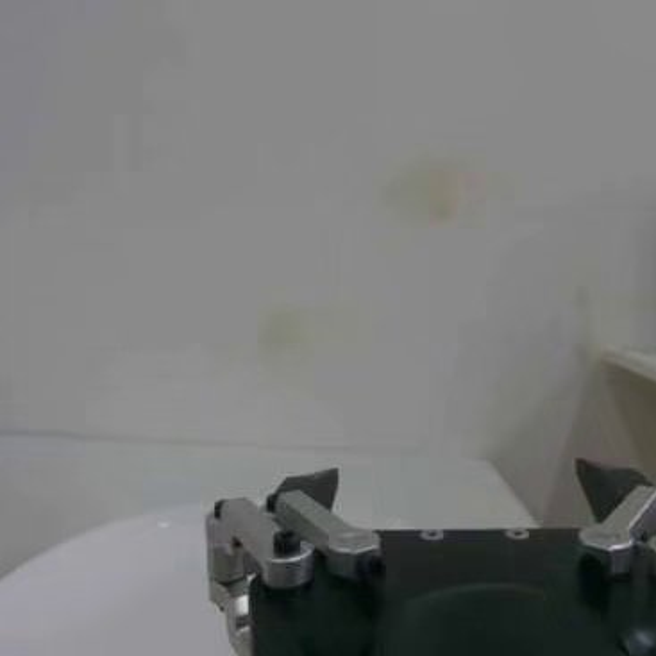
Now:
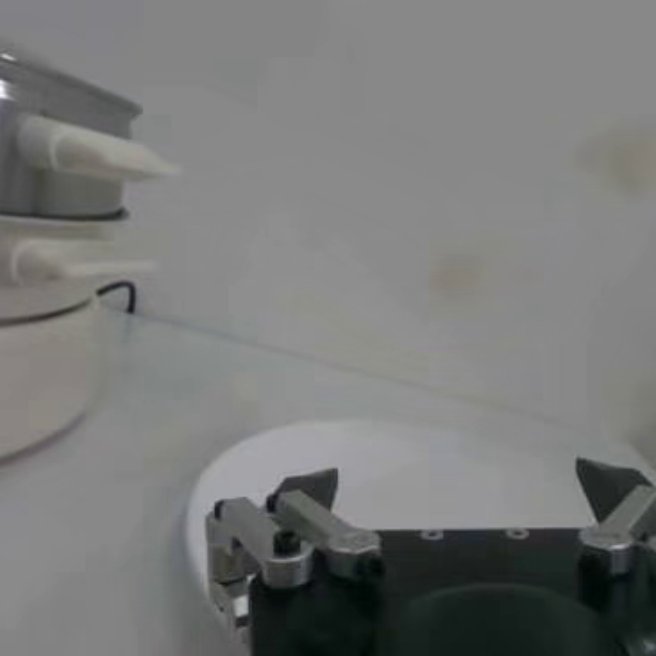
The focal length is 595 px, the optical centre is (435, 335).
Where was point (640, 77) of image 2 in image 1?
[428, 113]
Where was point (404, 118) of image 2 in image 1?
[200, 182]
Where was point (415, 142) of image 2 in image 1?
[216, 203]
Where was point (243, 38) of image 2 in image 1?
[9, 120]
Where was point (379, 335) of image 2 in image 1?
[215, 403]
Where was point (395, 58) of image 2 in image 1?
[180, 122]
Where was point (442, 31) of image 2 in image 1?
[224, 91]
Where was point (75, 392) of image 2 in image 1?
out of view
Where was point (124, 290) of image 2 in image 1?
out of view
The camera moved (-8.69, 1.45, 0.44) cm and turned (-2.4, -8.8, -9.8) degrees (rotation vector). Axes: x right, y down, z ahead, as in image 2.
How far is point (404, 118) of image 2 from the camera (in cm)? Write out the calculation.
Match in image 1: (200, 182)
Lens distortion: small
Corrected for the turn = (200, 182) rotated by (2.4, 8.8, 9.8) degrees = (328, 133)
Parallax in x = 328 - 404 = -76 px
Pixels from centre = 328 - 435 = -107 px
Depth = (focal length * move right - pixels from centre * move ahead) / parallax = (595 * (-8.69) - (-107) * 0.44) / (-76) = (-5170.55 - (-47.08)) / (-76) = -5123.47 / (-76) = 67.4 cm
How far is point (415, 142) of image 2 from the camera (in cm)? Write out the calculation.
Match in image 1: (216, 203)
Lens distortion: small
Corrected for the turn = (216, 203) rotated by (2.4, 8.8, 9.8) degrees = (339, 156)
Parallax in x = 339 - 415 = -76 px
Pixels from centre = 339 - 435 = -96 px
Depth = (focal length * move right - pixels from centre * move ahead) / parallax = (595 * (-8.69) - (-96) * 0.44) / (-76) = (-5170.55 - (-42.24)) / (-76) = -5128.31 / (-76) = 67.5 cm
